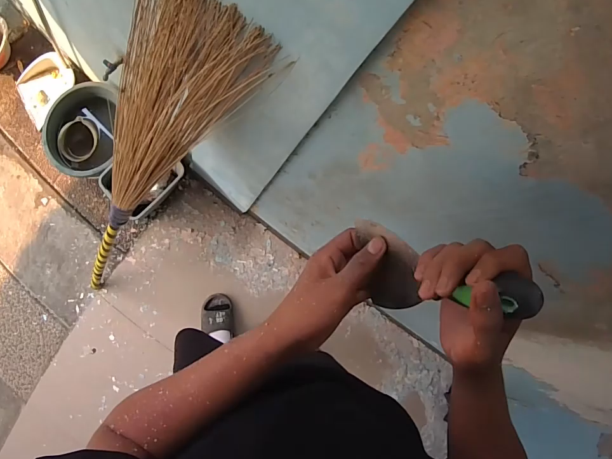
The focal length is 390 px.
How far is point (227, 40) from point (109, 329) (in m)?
1.226

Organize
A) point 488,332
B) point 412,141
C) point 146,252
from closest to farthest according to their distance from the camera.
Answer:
point 488,332 → point 412,141 → point 146,252

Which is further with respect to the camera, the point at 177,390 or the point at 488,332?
the point at 177,390

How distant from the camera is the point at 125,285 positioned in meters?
1.320

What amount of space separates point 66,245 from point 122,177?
2.575ft

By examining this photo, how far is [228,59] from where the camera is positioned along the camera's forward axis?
17.54 inches

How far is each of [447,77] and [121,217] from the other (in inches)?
32.69

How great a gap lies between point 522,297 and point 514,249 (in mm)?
36

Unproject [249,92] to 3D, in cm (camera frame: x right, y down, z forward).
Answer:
(-7.4, -17.8, 48.5)

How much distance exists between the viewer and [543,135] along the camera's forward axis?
30.1 cm

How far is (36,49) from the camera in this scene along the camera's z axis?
125.2 cm

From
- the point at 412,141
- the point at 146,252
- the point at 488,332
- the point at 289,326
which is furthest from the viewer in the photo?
the point at 146,252

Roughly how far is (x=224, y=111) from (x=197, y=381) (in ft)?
1.197

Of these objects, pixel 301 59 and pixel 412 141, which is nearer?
pixel 301 59

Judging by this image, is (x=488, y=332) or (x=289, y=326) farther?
(x=289, y=326)

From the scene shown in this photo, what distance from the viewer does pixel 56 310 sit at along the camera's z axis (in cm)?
122.7

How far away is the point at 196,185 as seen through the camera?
1.422 m

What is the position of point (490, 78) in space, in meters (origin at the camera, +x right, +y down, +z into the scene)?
(0.159, -0.125, 0.290)

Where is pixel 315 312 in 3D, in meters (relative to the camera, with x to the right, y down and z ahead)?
(0.008, 0.075, 0.349)

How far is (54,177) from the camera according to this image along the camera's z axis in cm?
127.2

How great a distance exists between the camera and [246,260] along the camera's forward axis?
1446 mm

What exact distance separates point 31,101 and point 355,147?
4.738 ft

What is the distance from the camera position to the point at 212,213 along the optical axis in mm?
1428
